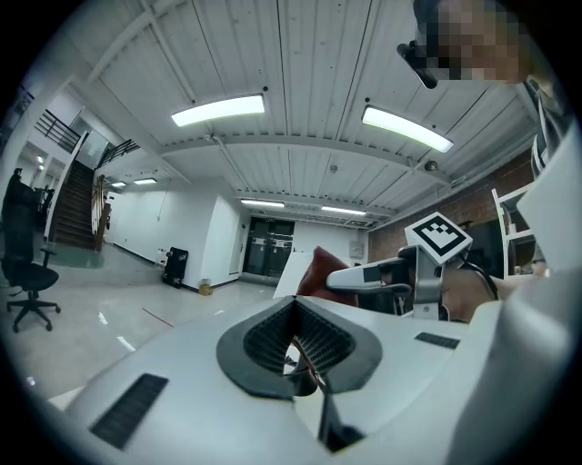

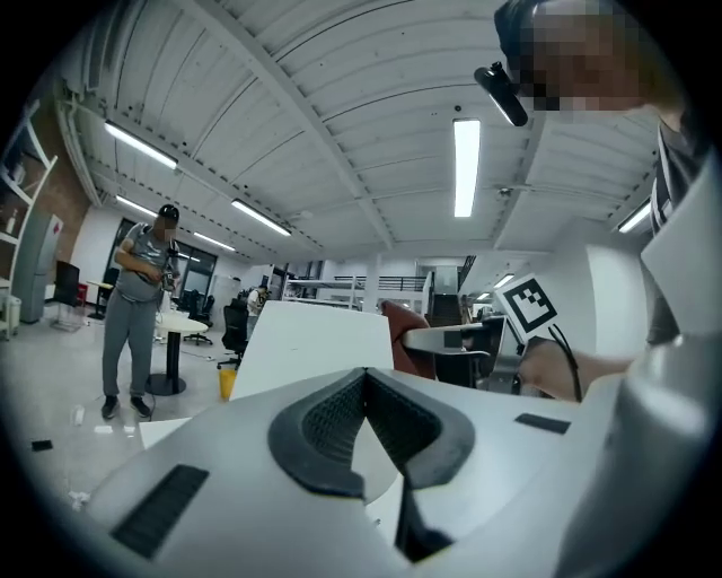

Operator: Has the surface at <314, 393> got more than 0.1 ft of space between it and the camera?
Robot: yes
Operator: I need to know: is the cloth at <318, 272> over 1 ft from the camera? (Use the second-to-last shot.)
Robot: no
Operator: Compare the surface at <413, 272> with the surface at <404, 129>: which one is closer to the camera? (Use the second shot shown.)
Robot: Should be the surface at <404, 129>.
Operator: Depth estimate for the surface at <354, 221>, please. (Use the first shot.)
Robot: About 15.7 ft.
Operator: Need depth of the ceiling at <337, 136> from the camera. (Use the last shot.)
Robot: I'd say 4.7 ft.
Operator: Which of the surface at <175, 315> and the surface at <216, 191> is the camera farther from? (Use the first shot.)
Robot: The surface at <216, 191> is further.
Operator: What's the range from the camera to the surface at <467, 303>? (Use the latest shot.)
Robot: Looks like 16.3 ft.
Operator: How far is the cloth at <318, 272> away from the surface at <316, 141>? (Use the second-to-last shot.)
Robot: The distance is about 7.0 ft.
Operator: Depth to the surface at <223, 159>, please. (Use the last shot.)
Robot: Estimated at 5.4 ft.
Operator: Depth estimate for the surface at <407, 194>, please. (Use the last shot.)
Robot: 7.2 ft.
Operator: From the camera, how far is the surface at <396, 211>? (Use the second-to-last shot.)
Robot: Close to 12.0 ft.
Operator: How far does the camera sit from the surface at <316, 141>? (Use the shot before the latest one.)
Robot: The camera is 5.9 ft from the surface at <316, 141>.
